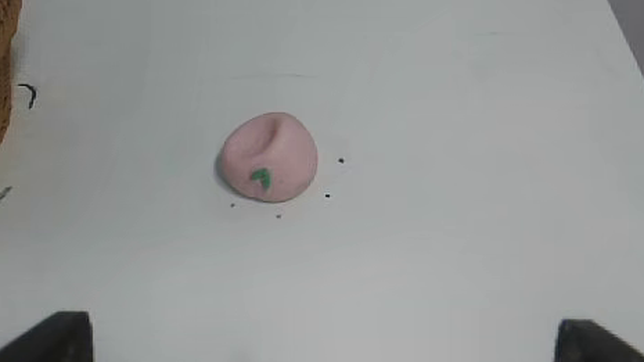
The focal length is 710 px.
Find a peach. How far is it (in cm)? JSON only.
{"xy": [270, 156], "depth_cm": 46.1}
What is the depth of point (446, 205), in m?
0.478
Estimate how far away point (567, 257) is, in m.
0.446
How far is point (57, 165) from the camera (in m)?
0.521
